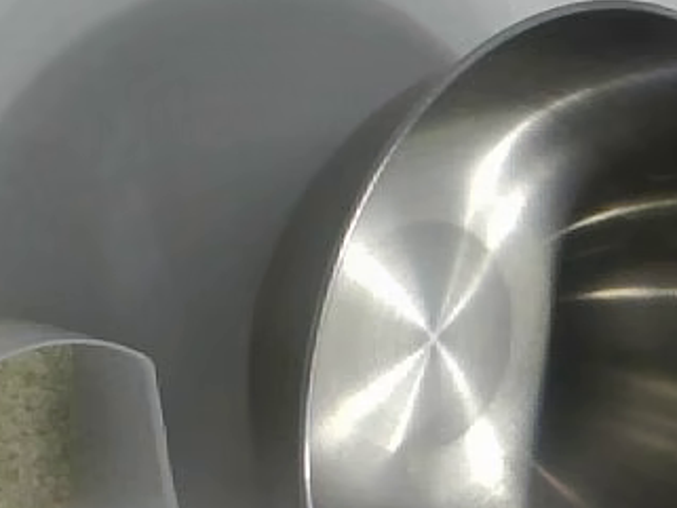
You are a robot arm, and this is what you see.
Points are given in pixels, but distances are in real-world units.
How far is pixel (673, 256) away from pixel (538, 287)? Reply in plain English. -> Around 4.8 centimetres, point to point.
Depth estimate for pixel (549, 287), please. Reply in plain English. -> Close to 38.8 centimetres.
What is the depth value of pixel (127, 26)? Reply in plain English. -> Close to 32.6 centimetres.
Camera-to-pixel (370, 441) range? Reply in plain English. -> Close to 36.9 centimetres.
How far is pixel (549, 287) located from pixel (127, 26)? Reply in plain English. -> About 17.2 centimetres, straight-line.
